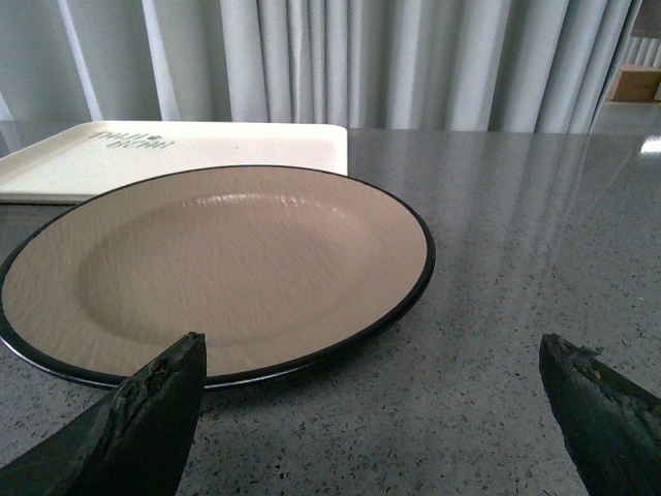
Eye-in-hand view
Prompt: The plate at pixel (283, 262) is on the left or the right of the end effector?
Response: left

Prompt: How far is the plate at pixel (283, 262) beyond where the jaws currently end, along the gripper axis? Give it in cm. A rough figure will do.
Response: 15 centimeters

